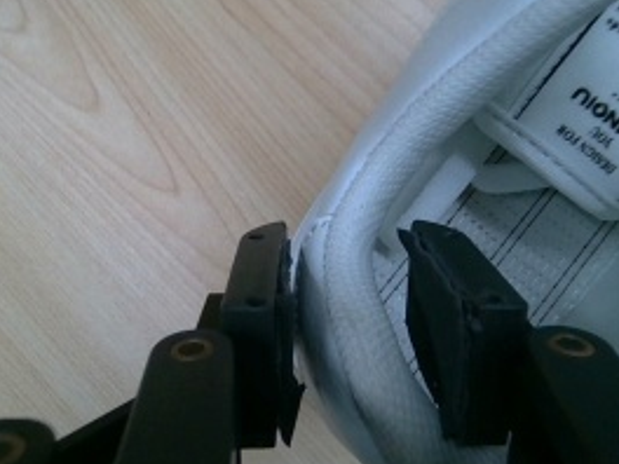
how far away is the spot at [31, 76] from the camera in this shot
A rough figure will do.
17 centimetres
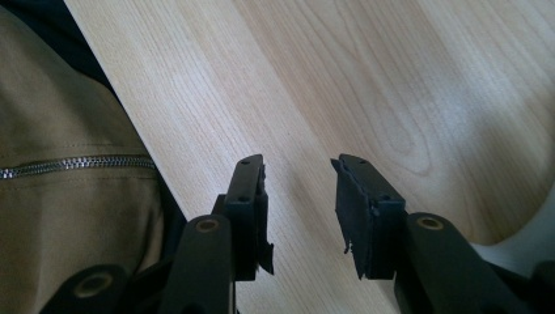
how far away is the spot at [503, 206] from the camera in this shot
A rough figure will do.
13 centimetres
